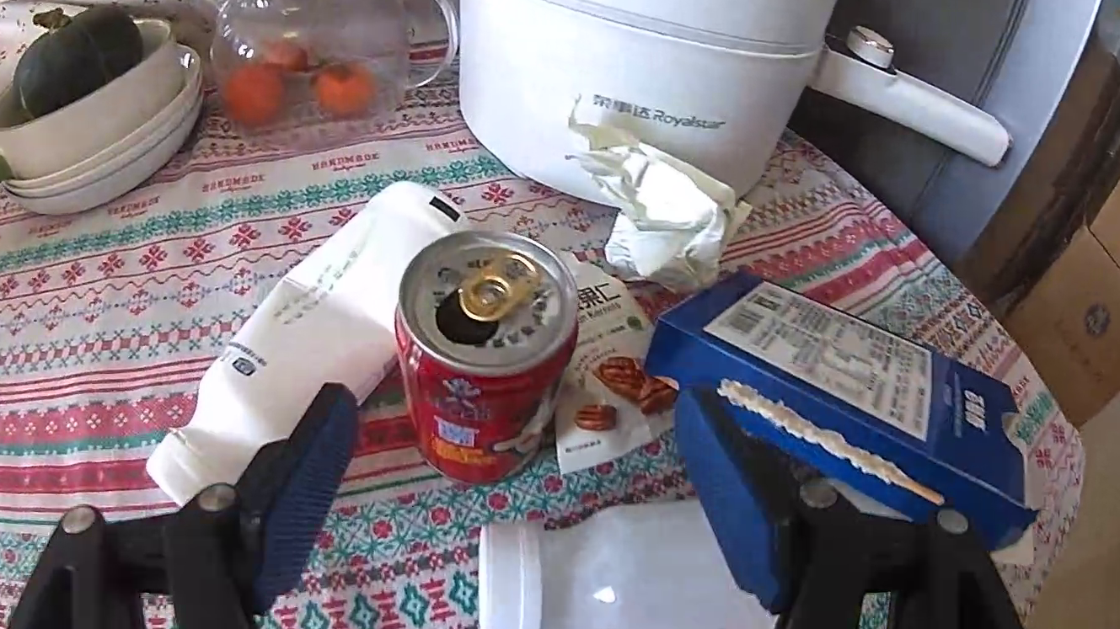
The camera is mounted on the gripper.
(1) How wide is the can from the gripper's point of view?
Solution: 4.5 centimetres
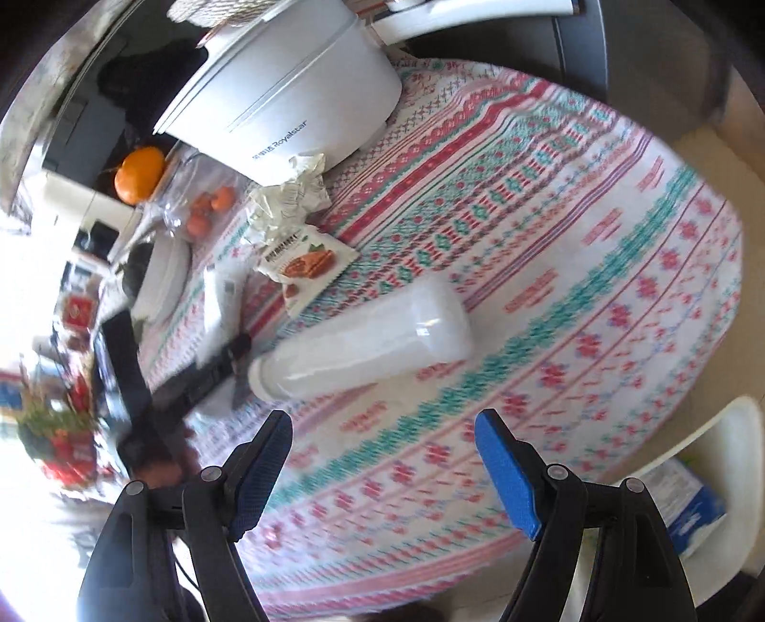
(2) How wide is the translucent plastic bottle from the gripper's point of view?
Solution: 4.9 centimetres
